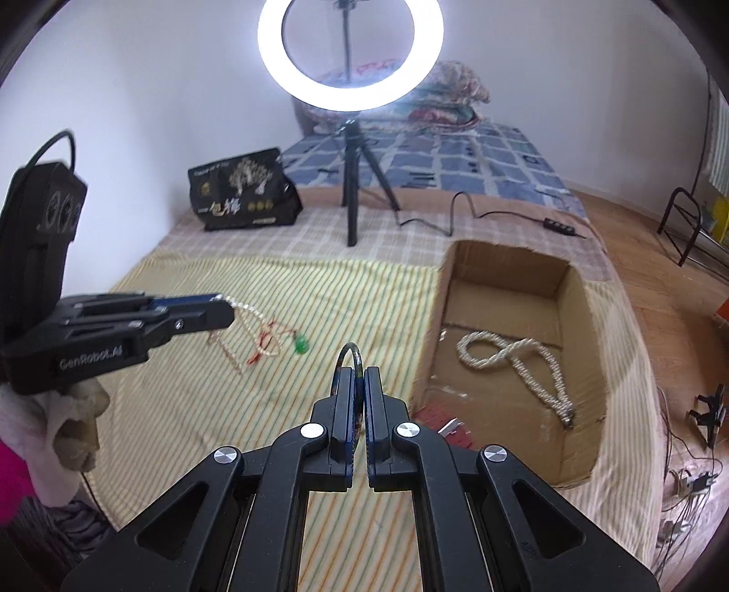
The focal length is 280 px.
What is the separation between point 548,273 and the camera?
29.1 centimetres

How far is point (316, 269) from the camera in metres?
0.40

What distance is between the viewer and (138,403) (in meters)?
0.27

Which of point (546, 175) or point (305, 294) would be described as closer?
point (305, 294)

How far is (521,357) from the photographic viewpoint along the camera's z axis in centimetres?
26.3

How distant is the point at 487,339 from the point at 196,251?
0.53 meters

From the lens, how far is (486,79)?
0.99 meters

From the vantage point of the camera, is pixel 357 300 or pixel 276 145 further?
pixel 276 145

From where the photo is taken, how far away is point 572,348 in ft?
0.79

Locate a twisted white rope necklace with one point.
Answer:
(515,364)

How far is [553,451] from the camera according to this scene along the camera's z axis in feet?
0.62

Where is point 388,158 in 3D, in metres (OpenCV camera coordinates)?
(0.089, -0.426, 0.750)

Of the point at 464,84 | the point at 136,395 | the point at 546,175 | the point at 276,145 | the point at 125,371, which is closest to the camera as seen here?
the point at 136,395

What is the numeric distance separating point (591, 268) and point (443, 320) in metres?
0.30

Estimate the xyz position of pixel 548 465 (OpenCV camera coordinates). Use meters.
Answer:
(0.173, 0.148, 0.181)

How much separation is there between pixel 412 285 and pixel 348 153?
0.23 meters

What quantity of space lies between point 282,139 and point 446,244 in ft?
2.92

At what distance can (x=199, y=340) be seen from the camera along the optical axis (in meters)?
0.34
